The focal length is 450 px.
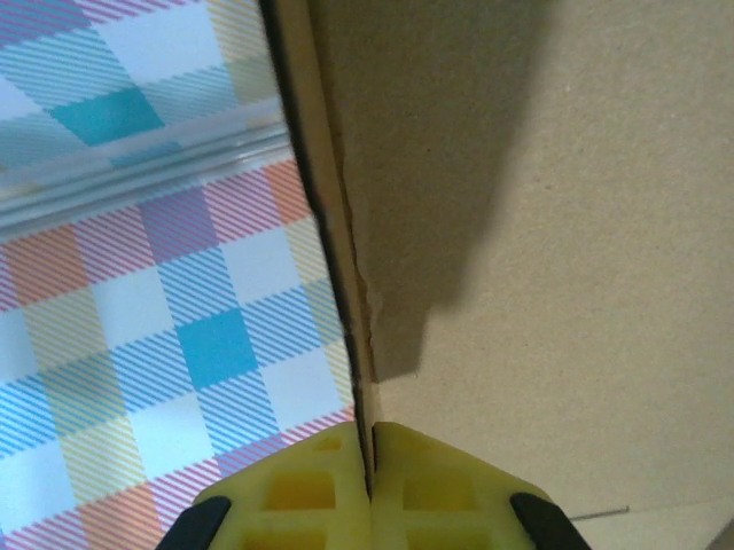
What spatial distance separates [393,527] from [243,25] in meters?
0.446

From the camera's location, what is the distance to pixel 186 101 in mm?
488

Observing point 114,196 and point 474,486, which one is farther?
point 114,196

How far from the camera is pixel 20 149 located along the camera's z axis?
47.0 cm

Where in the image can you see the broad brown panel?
(574, 288)

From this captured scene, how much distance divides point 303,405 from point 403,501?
21.86 inches

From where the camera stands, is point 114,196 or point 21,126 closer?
point 21,126

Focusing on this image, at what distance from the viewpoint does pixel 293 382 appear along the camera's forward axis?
23.54 inches

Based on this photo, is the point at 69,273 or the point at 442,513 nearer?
the point at 442,513

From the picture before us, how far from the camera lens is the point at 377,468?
0.072 m

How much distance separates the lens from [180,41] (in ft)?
1.304

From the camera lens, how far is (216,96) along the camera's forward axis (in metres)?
0.499

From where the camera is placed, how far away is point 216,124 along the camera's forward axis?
55.5cm

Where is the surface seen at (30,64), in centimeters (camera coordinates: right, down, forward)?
(-27.1, -17.4, 36.6)

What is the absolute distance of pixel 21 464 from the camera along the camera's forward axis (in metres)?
0.553

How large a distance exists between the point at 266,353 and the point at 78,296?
25.4cm

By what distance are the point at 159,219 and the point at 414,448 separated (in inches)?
23.77

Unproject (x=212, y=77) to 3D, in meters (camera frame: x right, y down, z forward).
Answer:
(-0.154, -0.206, 0.463)
